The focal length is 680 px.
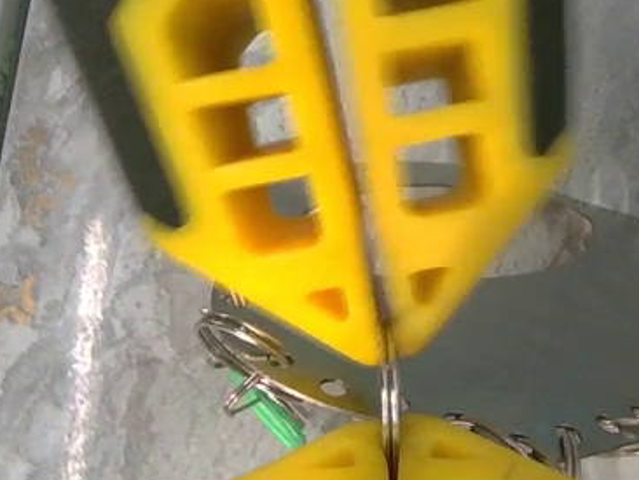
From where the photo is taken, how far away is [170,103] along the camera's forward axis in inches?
3.01

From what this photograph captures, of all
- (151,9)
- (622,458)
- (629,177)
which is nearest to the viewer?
(151,9)

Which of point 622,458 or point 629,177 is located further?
point 629,177

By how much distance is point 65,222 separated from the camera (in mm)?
232

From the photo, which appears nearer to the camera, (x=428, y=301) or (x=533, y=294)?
(x=428, y=301)

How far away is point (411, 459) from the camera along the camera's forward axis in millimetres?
80

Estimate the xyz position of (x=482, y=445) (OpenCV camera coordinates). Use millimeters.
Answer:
(20, 25, 82)

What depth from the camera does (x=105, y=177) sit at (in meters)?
0.238

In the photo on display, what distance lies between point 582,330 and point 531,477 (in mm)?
144

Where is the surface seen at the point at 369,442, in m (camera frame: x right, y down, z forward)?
(0.006, 0.025, 0.085)

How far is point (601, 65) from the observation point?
0.249m

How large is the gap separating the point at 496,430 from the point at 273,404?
0.063m

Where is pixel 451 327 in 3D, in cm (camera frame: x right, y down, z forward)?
(4.1, 2.7, 21.0)

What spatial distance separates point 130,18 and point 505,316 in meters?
0.165

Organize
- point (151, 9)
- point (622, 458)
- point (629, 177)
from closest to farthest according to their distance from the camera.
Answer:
point (151, 9) < point (622, 458) < point (629, 177)

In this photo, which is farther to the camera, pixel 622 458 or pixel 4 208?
pixel 4 208

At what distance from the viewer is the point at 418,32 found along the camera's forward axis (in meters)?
0.072

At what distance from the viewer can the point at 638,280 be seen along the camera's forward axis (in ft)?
0.701

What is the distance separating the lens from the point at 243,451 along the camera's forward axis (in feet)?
0.670

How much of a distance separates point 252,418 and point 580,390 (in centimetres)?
9.6

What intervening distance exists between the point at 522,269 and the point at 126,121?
6.66 inches

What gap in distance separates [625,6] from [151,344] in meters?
0.220

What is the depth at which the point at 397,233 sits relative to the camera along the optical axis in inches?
3.32
